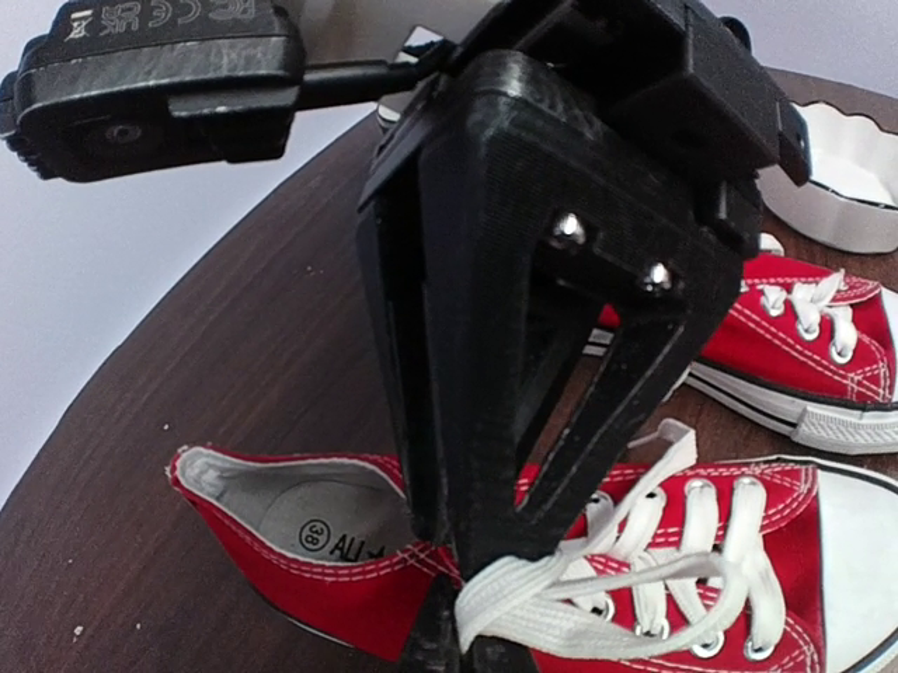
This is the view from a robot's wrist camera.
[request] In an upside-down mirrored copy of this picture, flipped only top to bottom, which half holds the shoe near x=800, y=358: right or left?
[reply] right
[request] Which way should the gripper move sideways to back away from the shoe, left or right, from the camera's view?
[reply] left
